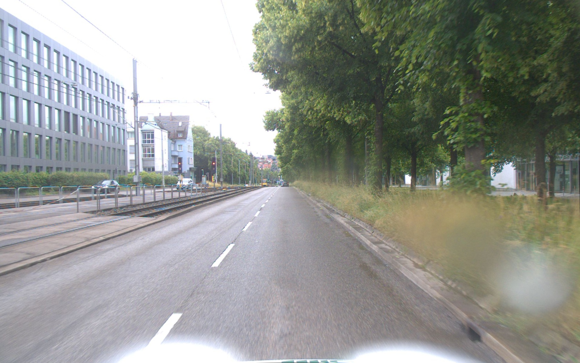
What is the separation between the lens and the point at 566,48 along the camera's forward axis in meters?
11.2

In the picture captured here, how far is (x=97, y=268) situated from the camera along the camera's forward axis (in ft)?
26.9

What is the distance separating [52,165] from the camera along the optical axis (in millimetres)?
59700

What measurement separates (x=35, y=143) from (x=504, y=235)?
196 feet

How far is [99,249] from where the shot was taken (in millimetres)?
10517

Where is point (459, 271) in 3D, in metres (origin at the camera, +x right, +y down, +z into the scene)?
(1.98, 1.06, 5.86)

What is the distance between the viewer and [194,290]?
6.59 meters

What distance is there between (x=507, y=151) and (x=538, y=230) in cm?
2835

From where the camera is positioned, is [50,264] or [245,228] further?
[245,228]

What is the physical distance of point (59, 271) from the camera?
7.93 m

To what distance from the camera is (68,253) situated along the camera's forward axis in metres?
9.73

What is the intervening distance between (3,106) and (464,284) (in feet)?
182

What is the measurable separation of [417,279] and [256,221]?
1152cm

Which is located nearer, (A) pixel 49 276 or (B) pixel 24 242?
(A) pixel 49 276

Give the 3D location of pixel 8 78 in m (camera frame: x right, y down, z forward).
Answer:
(-29.67, -9.83, 50.55)

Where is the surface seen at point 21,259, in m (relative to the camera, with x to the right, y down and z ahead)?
(-4.86, 1.37, 8.67)

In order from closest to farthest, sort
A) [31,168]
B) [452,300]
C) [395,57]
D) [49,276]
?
1. [452,300]
2. [49,276]
3. [395,57]
4. [31,168]

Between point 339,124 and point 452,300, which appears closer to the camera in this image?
point 452,300

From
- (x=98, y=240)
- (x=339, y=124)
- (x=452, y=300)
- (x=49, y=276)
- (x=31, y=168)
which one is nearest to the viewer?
(x=452, y=300)

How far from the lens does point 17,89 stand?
5272 centimetres

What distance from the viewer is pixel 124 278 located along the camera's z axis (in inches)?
288

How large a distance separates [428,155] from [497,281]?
134 ft

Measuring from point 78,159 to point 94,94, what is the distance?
1116 cm
